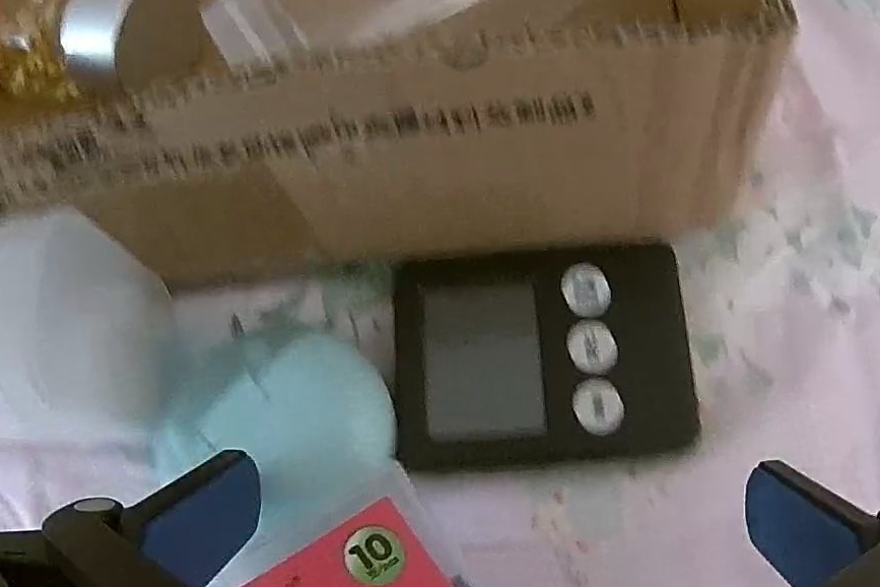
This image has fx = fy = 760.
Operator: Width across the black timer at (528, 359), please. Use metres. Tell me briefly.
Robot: The estimated width of the black timer at (528, 359) is 0.07 m.
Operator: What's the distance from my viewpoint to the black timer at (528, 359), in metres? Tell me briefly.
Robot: The black timer at (528, 359) has a depth from the camera of 0.17 m.
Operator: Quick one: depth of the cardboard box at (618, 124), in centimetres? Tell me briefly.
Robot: The cardboard box at (618, 124) is at a depth of 14 cm.
